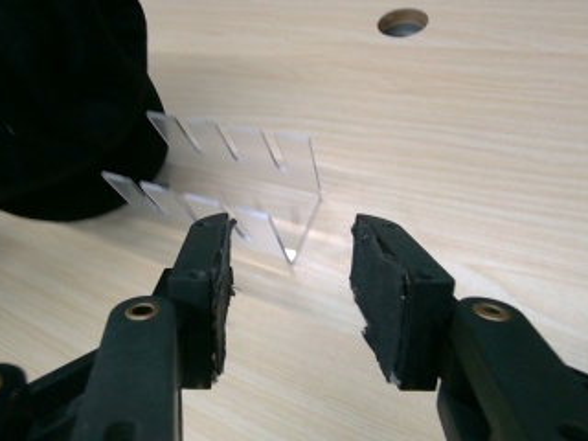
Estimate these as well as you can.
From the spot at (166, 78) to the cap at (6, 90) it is 0.267 m.
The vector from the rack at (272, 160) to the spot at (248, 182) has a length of 0.028 m.
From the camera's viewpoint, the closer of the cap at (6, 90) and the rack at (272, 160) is the cap.
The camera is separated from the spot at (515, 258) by 0.275 m.
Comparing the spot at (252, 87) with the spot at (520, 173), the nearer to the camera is the spot at (520, 173).
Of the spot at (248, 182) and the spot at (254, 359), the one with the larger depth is the spot at (248, 182).
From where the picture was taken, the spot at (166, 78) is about 0.456 m away.
